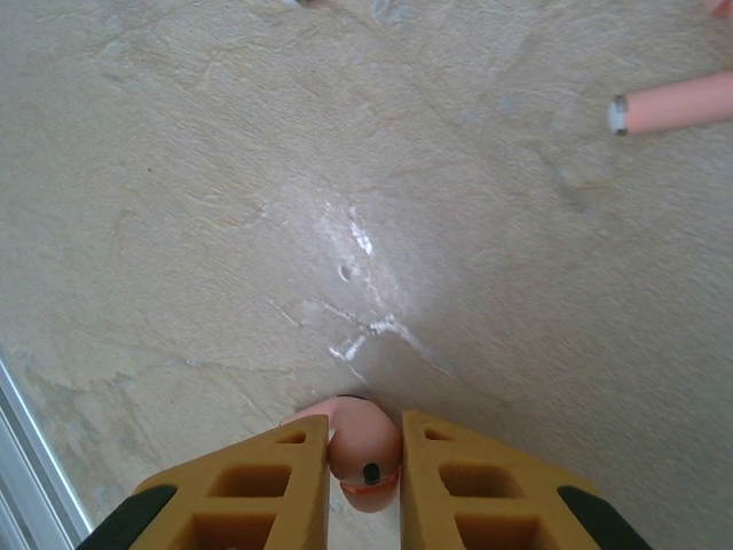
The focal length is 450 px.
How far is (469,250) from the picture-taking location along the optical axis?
0.284 feet

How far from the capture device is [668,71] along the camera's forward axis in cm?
6.9

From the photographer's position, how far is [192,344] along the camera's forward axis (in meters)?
0.122

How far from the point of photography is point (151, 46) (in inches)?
4.49

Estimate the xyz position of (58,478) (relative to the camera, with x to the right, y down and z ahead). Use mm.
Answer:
(-110, 74, 161)

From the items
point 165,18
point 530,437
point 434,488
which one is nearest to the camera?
point 434,488

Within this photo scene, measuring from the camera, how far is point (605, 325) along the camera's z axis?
7.8cm

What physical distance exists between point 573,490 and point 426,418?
31mm

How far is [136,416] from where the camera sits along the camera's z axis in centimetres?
13.7

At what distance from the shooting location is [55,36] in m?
0.129

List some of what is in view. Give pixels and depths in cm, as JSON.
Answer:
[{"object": "small pink earbud", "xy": [367, 449], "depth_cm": 8.5}, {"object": "pink stem", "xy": [676, 105], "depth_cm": 6.5}]

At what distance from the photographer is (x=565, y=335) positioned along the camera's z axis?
0.081 meters

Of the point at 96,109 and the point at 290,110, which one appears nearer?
the point at 290,110

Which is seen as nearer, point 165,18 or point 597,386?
point 597,386

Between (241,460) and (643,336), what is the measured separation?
0.229ft

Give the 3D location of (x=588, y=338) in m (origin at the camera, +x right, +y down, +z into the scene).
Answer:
(0.040, 0.012, 0.080)

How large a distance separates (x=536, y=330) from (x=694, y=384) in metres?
0.026

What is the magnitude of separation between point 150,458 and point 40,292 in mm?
68
